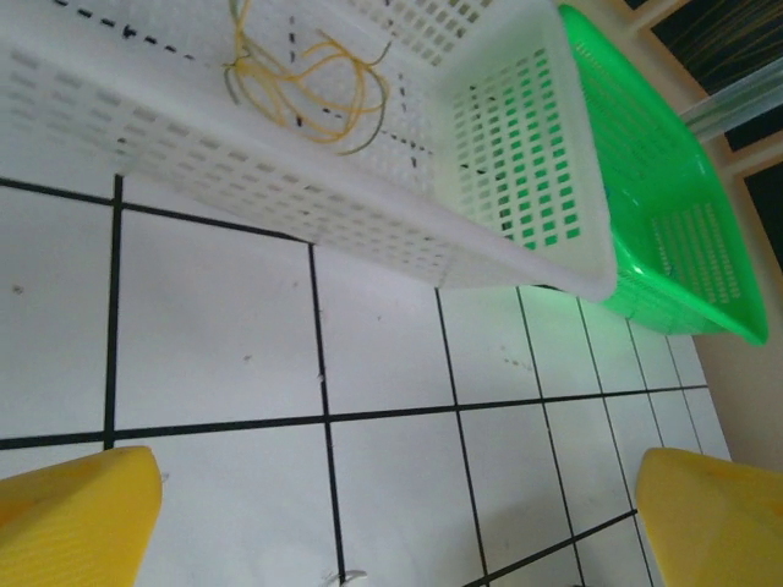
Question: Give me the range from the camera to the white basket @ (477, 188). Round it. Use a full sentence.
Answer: The camera is separated from the white basket by 14 inches.

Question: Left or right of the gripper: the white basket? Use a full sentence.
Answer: With respect to the fingers, the white basket is located on the right.

